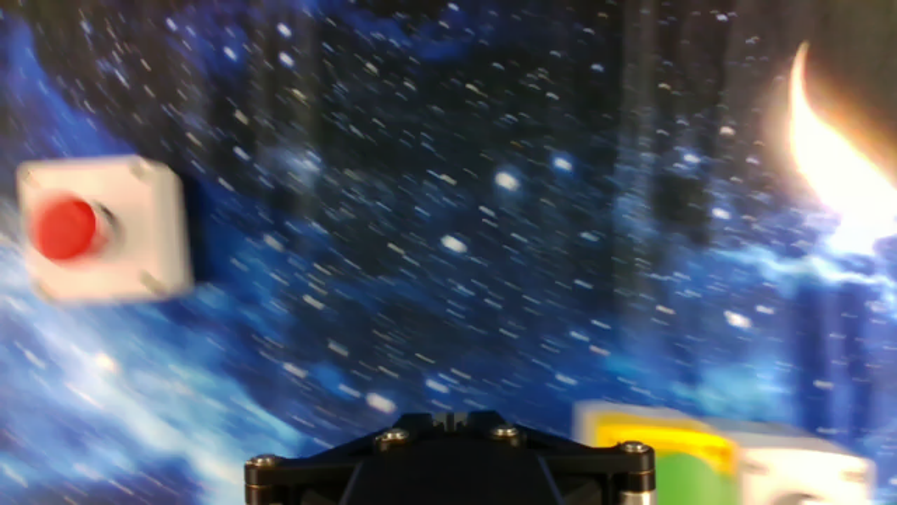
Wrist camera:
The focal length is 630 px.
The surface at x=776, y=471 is 0.019 m above the tabletop.
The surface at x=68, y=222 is 0.040 m above the tabletop.
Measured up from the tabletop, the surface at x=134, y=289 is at 0.015 m.
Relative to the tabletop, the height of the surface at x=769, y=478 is 0.019 m.
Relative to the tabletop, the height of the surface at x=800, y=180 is 0.000 m.
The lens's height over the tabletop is 0.391 m.
